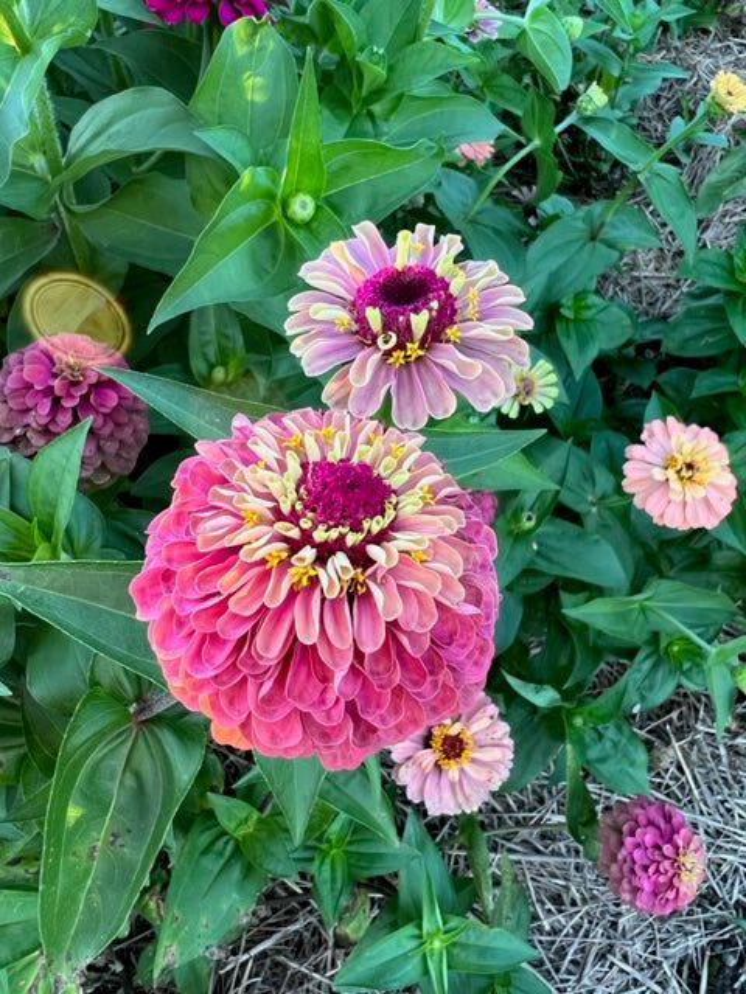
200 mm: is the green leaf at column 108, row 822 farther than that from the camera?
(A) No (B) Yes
B
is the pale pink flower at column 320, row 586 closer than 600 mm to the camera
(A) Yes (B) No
A
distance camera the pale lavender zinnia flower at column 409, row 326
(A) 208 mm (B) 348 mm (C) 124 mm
B
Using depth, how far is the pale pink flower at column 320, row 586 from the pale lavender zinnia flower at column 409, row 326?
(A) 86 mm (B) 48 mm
A
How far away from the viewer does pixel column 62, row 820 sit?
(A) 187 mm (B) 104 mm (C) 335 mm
C
